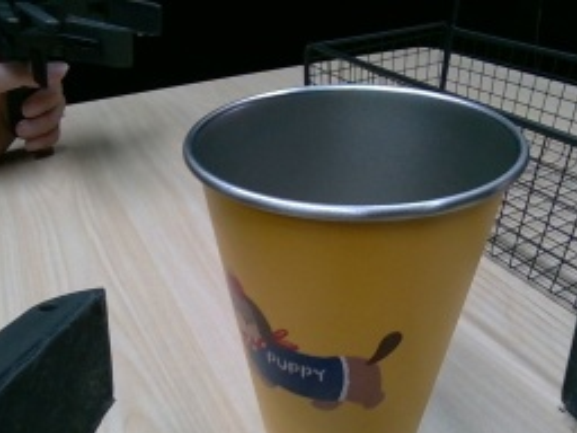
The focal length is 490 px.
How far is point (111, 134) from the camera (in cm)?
45.1
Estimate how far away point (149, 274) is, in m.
0.270
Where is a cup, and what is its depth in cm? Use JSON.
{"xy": [357, 174], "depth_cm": 17.0}
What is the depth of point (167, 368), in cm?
21.3
